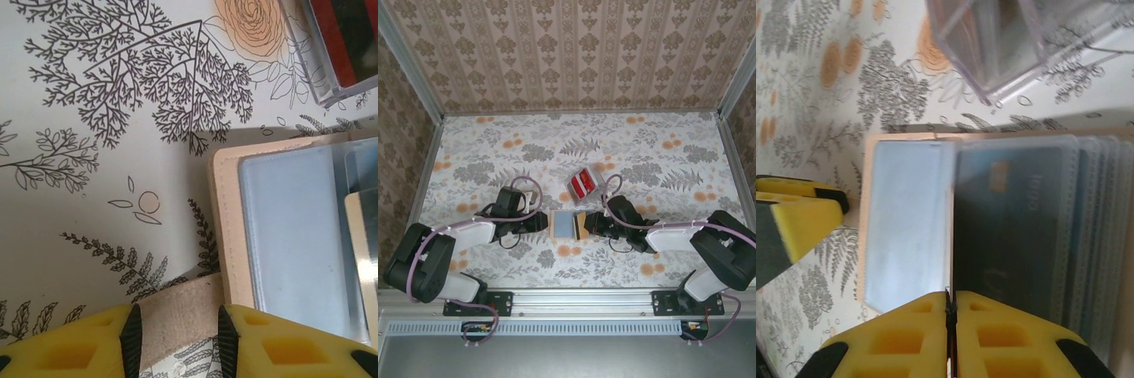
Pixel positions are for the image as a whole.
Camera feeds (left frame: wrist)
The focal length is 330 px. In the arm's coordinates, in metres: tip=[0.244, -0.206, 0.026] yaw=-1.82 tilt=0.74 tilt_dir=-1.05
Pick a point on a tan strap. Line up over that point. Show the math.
Tan strap: pixel (180, 309)
Spot straight below the gripper: (156, 307)
Gap right in the picture ≈ 0.009 m
Gap up in the picture ≈ -0.002 m
Picture right, in the arm's axes = (cos(yaw), sin(yaw)) = (cos(-1.82), sin(-1.82)) = (-0.247, -0.969)
Picture up, in the arm's axes = (-sin(yaw), cos(yaw)) = (0.969, -0.247)
Move = gap right × picture right + gap up × picture up = 0.009 × (-0.247, -0.969) + (-0.002) × (0.969, -0.247) = (-0.004, -0.008) m
Goal = tip + move = (0.244, -0.206) + (-0.004, -0.008) = (0.240, -0.214) m
Length of the move = √((-0.004)² + (-0.008)²) = 0.009 m
Already lined up (within 0.02 m)? 0.009 < 0.02, so yes
